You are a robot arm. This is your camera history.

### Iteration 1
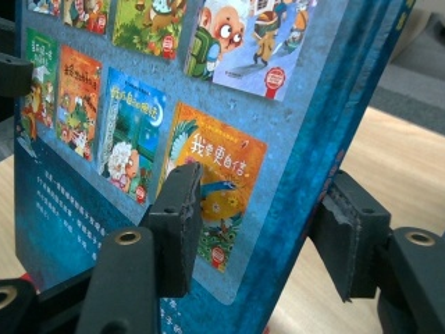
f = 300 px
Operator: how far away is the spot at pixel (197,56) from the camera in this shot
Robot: around 9.1 cm
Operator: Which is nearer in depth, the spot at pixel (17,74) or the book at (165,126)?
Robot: the book at (165,126)
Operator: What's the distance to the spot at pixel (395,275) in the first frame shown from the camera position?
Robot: around 6.2 cm

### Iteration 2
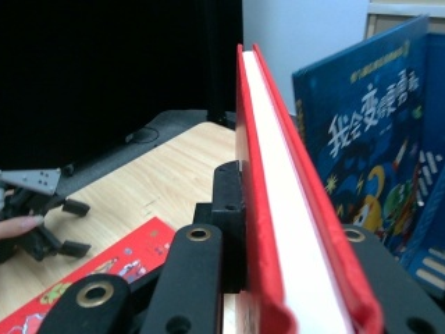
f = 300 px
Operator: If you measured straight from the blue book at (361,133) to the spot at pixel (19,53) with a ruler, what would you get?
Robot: around 138.9 cm
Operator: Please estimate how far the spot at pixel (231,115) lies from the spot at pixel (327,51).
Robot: around 69.3 cm
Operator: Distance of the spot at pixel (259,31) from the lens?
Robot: around 172.3 cm

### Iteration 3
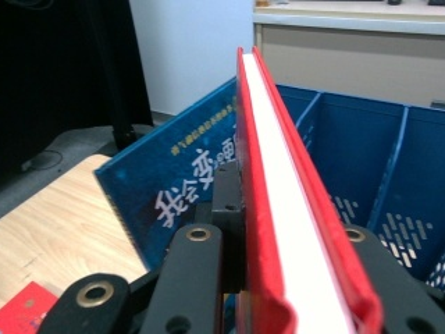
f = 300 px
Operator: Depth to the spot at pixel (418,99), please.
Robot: around 126.0 cm

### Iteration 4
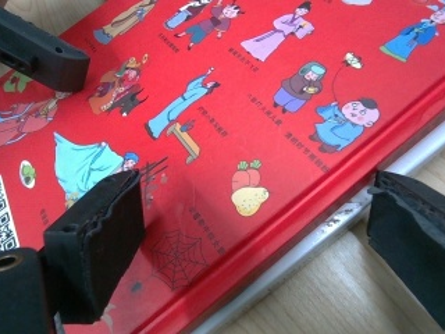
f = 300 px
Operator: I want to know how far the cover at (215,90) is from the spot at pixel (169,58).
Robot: around 4.3 cm
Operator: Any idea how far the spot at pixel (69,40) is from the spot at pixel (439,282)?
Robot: around 19.4 cm
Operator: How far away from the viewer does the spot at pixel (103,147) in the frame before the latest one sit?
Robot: around 187.1 cm
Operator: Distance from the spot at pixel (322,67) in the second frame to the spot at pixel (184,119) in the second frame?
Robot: around 194.8 cm
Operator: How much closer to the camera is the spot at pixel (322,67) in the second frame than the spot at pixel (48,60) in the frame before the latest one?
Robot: 130.0 cm
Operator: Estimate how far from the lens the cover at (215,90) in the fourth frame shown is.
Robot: around 10.9 cm
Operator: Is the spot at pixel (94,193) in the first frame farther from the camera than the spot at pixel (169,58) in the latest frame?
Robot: yes
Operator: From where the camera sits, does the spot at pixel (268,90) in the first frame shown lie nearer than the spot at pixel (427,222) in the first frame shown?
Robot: yes
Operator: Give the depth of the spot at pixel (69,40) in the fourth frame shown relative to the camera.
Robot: around 16.8 cm
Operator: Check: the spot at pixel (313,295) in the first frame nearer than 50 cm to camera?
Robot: yes
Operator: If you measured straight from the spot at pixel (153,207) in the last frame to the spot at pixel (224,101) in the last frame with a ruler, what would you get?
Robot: around 4.4 cm
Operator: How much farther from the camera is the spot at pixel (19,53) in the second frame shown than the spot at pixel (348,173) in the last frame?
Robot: 112.5 cm
